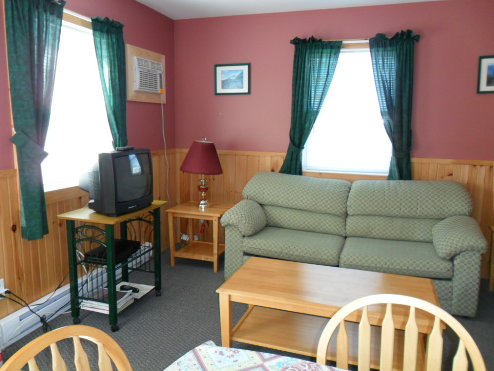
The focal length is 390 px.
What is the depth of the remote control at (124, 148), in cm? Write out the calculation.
Edge pixels: (115, 149), (133, 147)
Actual size across the view ≈ 13.7 cm
Apparent size = √((133 − 115)² + (149 − 147)²) = 18 px
Depth = focal length × actual size ÷ apparent size = 390 × 13.7 ÷ 18 = 296.8 cm
